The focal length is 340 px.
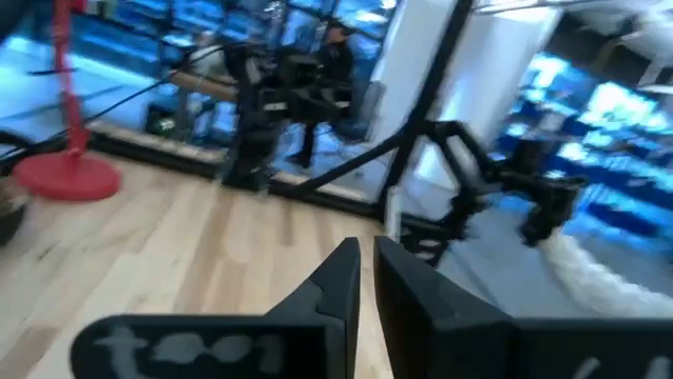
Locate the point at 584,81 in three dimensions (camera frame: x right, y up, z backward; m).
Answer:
(3.177, 1.447, -4.362)

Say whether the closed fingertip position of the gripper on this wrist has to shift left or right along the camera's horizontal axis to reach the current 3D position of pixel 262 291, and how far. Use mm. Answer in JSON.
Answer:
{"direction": "left", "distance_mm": 127}

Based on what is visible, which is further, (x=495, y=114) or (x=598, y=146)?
(x=598, y=146)

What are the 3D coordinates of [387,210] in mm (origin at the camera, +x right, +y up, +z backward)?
(127, -43, -888)

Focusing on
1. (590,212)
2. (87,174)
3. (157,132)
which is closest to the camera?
(87,174)

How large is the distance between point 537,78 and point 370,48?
7.243 ft

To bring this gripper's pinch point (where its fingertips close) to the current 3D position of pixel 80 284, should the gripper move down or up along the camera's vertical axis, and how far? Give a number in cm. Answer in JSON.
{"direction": "down", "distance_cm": 9.4}

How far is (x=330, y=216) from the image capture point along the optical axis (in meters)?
0.856

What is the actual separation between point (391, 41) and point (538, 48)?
69.22 inches

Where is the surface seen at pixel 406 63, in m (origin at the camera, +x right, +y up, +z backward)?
(0.884, 1.693, -4.436)

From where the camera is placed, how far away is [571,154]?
15.192ft

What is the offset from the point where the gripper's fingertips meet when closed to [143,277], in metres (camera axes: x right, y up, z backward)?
(-0.277, -0.095, -0.352)

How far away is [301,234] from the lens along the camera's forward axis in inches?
28.36

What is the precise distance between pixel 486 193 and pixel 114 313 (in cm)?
82.7

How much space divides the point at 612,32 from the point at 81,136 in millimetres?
5532

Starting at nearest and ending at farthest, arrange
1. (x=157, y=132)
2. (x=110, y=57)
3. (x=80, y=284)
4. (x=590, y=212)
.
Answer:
(x=80, y=284) < (x=157, y=132) < (x=110, y=57) < (x=590, y=212)

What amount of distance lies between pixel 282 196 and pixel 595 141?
17.114ft

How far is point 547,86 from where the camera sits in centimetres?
441.4

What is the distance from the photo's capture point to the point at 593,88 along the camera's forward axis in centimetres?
437.5

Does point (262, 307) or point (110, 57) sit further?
point (110, 57)

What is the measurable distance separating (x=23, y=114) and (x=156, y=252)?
3294 millimetres

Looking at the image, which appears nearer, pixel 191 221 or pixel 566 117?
pixel 191 221

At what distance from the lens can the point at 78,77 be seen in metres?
3.741

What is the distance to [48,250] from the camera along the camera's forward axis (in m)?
0.450

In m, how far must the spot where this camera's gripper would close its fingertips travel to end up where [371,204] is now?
0.857

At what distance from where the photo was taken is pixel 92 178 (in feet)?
1.960

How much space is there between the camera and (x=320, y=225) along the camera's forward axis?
786 millimetres
